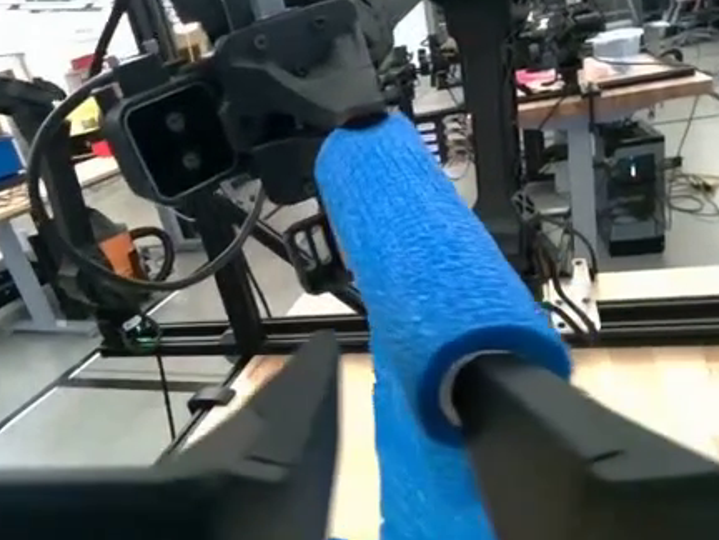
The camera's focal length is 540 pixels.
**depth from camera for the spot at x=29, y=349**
295.5 cm from the camera.

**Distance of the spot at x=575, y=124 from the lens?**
Approximately 192.7 cm.

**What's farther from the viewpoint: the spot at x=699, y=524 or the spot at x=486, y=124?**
The spot at x=486, y=124, by depth.

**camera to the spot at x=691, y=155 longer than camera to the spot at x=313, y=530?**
Yes.

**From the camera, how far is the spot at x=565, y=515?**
6.4 cm, roughly.

